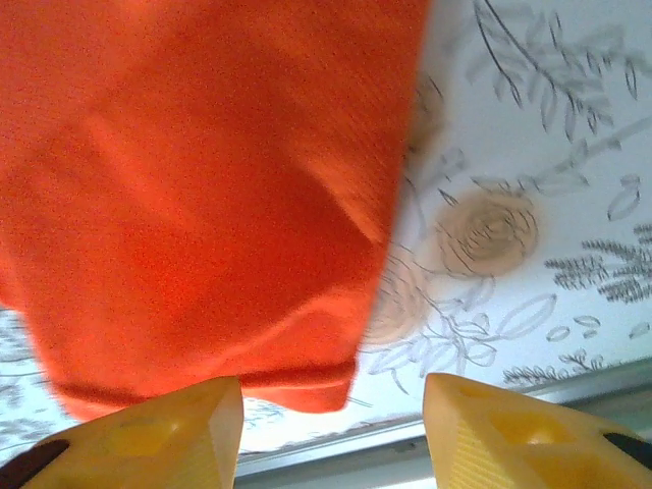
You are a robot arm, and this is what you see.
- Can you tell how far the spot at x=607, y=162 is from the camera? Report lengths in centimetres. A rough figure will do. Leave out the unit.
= 10
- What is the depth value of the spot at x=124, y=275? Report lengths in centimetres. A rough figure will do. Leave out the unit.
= 12
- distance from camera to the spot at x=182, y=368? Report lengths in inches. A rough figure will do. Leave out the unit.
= 5
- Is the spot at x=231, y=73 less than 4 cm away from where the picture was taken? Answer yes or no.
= no
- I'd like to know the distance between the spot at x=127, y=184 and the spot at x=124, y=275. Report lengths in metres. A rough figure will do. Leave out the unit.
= 0.03
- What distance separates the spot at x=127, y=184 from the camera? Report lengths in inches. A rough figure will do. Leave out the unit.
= 5
